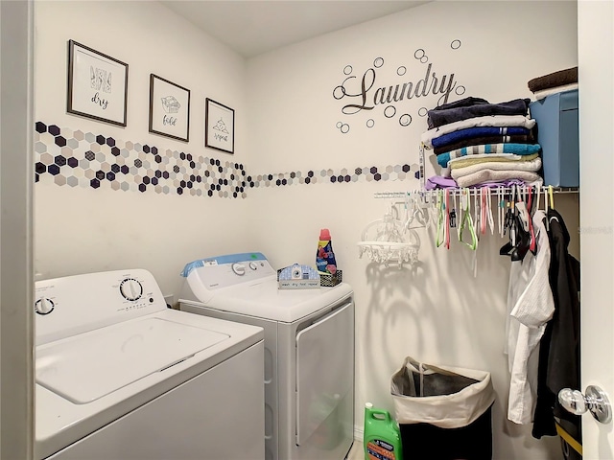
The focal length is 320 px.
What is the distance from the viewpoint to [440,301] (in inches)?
68.1

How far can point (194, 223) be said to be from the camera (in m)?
1.92

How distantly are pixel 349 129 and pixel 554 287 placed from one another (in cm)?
131

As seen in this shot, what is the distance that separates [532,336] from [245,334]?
3.71ft

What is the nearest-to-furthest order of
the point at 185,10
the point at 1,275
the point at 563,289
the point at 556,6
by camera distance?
the point at 1,275 → the point at 563,289 → the point at 556,6 → the point at 185,10

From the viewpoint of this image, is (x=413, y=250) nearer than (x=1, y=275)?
No

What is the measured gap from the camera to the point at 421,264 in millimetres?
1771

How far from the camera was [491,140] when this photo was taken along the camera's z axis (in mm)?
1340

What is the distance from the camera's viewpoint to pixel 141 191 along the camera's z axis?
163cm

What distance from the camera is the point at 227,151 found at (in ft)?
7.09

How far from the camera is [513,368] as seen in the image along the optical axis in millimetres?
1269

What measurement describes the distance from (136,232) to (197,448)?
107 centimetres

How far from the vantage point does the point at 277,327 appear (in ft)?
4.36

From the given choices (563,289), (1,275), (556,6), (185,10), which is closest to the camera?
(1,275)

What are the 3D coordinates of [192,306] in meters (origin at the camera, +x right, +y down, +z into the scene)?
(-0.57, 0.38, 1.58)

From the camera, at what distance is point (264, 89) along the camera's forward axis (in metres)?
2.27

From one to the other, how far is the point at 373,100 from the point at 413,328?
1.35m

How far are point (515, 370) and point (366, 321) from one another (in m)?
0.81

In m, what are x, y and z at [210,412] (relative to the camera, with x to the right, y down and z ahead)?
(-0.30, 0.58, 1.00)

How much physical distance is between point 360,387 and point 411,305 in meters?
0.62

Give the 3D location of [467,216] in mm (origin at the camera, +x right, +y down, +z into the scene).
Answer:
(721, -62, 1423)

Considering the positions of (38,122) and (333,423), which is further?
(333,423)

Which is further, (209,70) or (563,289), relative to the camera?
(209,70)
